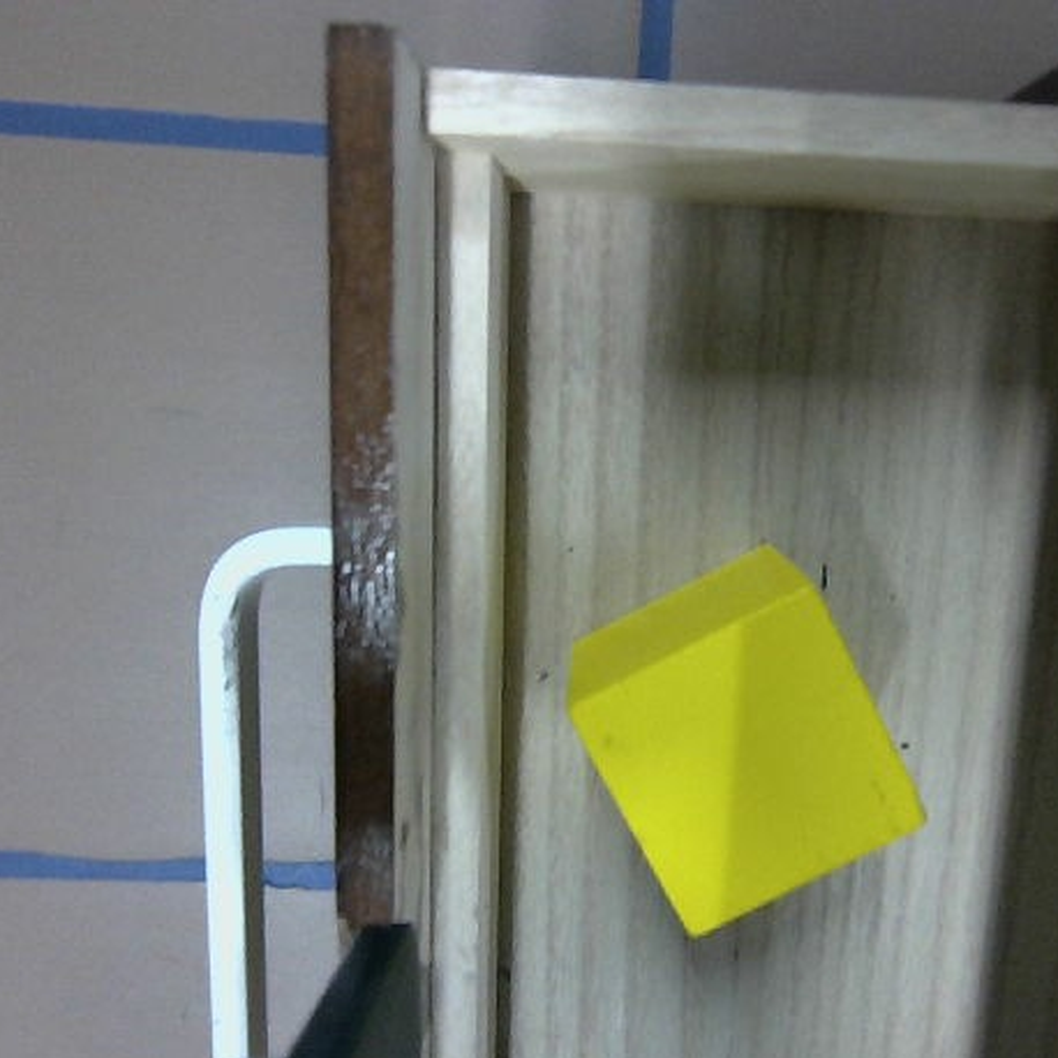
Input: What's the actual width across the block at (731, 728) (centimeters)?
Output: 5.1 cm
